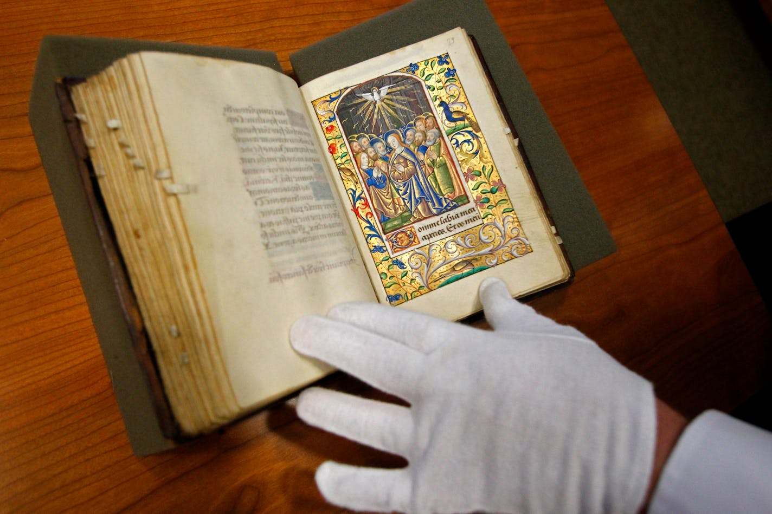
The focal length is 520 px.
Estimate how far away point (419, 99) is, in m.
0.336
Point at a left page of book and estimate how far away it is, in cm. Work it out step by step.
Position in the image: (245, 210)
Edge pixels: (189, 56), (303, 383)
Apparent span = sqrt((303 - 189)**2 + (383 - 56)**2) = 346 px
Real span ~ 17.3 cm
Distance from the camera = focal length * real span / apparent span = 520 * 17.3 / 346 = 26.0 cm
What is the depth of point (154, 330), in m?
0.239
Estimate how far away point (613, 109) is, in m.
0.395
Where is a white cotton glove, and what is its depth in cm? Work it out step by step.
Position in the image: (480, 412)
Edge pixels: (307, 390), (652, 443)
Apparent span = sqrt((652 - 307)**2 + (443 - 390)**2) = 349 px
Real span ~ 17.2 cm
Distance from the camera = focal length * real span / apparent span = 520 * 17.2 / 349 = 25.6 cm
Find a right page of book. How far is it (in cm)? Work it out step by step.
Position in the image: (433, 179)
Edge pixels: (371, 61), (516, 295)
Apparent span = sqrt((516 - 371)**2 + (295 - 61)**2) = 275 px
Real span ~ 17.3 cm
Distance from the camera = focal length * real span / apparent span = 520 * 17.3 / 275 = 32.7 cm
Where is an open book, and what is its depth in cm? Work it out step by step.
Position in the image: (302, 206)
Edge pixels: (117, 233), (526, 175)
Apparent span = sqrt((526 - 117)**2 + (233 - 175)**2) = 413 px
Real span ~ 21.8 cm
Distance from the camera = focal length * real span / apparent span = 520 * 21.8 / 413 = 27.4 cm
